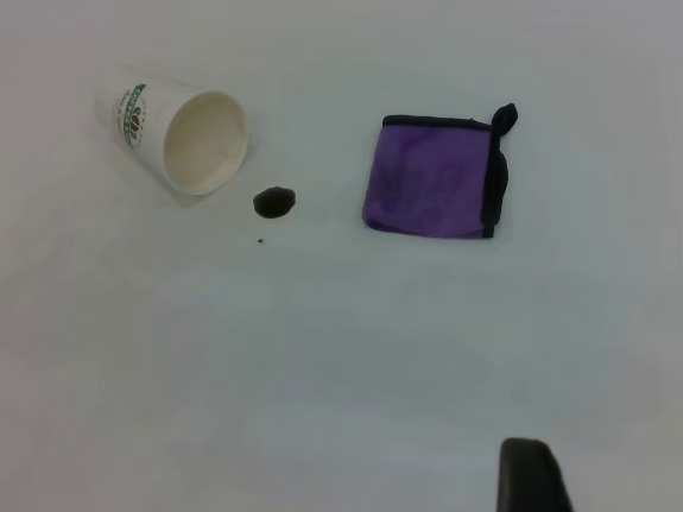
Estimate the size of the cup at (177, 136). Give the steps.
Real span ≈ 12.1 cm
Endpoints: (104, 123), (246, 150)
Apparent span = √((246 − 104)² + (150 − 123)²) = 145 px
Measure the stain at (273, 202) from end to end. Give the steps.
Real span ≈ 3.5 cm
Endpoints: (253, 202), (295, 202)
Apparent span = 295 − 253 = 42 px
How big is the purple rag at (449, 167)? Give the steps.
Real span ≈ 11.2 cm
Endpoints: (374, 156), (507, 177)
Apparent span = √((507 − 374)² + (177 − 156)²) = 135 px
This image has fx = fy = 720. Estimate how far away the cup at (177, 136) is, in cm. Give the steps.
Distance from the camera = focal length × real span / apparent span = 720 × 12.1 / 145 = 60.1 cm
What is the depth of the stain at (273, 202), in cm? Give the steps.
Distance from the camera = focal length × real span / apparent span = 720 × 3.5 / 42 = 60.0 cm
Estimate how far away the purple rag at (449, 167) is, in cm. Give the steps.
Distance from the camera = focal length × real span / apparent span = 720 × 11.2 / 135 = 59.7 cm
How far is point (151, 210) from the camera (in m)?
0.614
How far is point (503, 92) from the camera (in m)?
0.656
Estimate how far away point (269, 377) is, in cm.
52.3
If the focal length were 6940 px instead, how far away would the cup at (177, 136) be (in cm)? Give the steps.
Distance from the camera = focal length × real span / apparent span = 6940 × 12.1 / 145 = 579.1 cm
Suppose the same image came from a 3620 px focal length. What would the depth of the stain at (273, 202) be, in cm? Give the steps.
Distance from the camera = focal length × real span / apparent span = 3620 × 3.5 / 42 = 301.7 cm
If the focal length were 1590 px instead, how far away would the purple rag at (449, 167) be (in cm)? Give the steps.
Distance from the camera = focal length × real span / apparent span = 1590 × 11.2 / 135 = 131.9 cm
